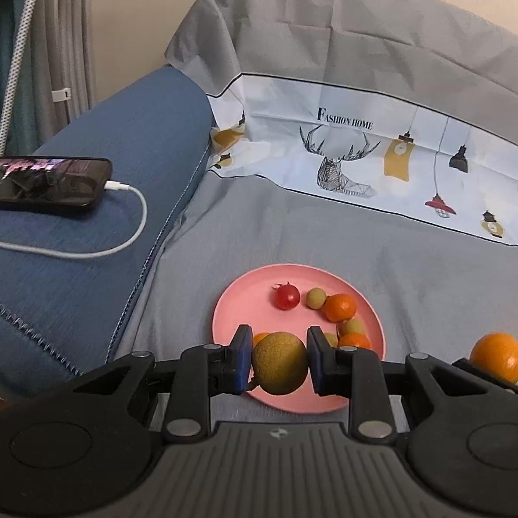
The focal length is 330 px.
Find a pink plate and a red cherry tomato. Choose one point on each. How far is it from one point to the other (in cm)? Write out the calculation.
Pink plate: pixel (246, 308), depth ≈ 37.7 cm
Red cherry tomato: pixel (288, 297), depth ≈ 38.2 cm
Gap in the image plane ≈ 5.0 cm
Depth gap = 38.2 − 37.7 = 0.5 cm
Distance = √(gap in the image plane² + depth gap²) = √(5.0² + 0.5²) = 5.0 cm
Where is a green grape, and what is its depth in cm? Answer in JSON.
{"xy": [316, 297], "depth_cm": 39.0}
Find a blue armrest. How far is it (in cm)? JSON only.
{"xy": [71, 242], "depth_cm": 22.9}
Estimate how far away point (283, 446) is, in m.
0.055
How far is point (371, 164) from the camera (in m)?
0.665
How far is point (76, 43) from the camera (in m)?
0.628
